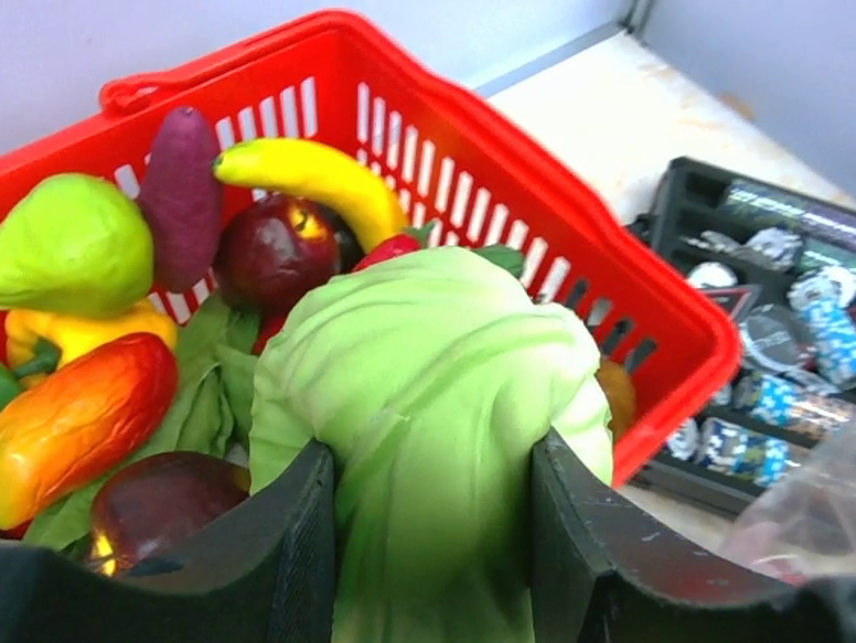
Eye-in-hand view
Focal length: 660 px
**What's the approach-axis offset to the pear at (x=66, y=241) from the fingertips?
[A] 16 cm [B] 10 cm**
A

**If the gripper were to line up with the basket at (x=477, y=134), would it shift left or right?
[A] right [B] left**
A

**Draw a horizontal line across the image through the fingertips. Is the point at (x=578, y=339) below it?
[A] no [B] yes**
A

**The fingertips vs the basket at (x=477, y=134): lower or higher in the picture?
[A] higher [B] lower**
B

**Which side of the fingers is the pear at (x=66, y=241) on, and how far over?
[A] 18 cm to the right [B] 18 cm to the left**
B

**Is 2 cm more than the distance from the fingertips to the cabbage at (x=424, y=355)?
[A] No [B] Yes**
A

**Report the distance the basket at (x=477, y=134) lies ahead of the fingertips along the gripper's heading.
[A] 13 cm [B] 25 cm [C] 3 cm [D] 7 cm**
B

